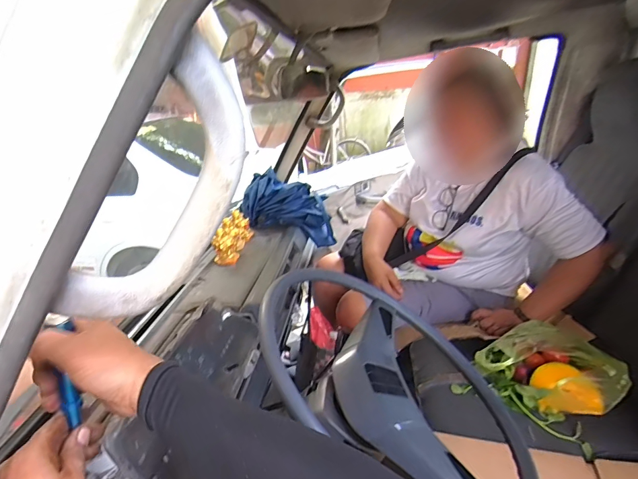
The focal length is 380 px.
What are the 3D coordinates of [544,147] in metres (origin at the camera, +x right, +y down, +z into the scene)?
(0.835, -0.345, 1.554)

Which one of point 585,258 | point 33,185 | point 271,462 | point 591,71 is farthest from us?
point 591,71

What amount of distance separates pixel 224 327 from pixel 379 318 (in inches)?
11.31

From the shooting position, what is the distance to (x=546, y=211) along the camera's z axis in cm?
107.3

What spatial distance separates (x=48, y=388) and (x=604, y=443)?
100.3cm

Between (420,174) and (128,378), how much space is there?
1094 millimetres

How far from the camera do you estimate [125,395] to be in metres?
0.334

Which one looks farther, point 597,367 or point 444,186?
point 444,186

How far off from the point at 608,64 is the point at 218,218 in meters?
1.514

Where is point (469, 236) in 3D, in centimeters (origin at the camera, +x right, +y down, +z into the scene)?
(42.6, -0.8, 117.0)

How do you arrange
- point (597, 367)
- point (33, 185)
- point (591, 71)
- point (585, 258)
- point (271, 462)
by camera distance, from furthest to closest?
point (591, 71)
point (585, 258)
point (597, 367)
point (271, 462)
point (33, 185)

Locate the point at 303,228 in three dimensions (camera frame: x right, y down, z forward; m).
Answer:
(-0.053, -0.036, 1.191)

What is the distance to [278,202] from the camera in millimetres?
1205

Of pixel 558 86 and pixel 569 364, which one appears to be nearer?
pixel 569 364

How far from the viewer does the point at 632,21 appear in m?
1.199

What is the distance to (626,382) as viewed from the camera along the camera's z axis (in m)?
0.778

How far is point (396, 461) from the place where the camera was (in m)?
0.448

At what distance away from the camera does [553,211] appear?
1070 mm

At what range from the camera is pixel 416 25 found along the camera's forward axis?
4.431 feet

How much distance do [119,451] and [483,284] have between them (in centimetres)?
109.7

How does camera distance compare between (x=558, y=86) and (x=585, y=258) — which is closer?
(x=585, y=258)

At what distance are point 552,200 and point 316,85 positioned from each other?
778 mm

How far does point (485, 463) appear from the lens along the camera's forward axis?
755 mm
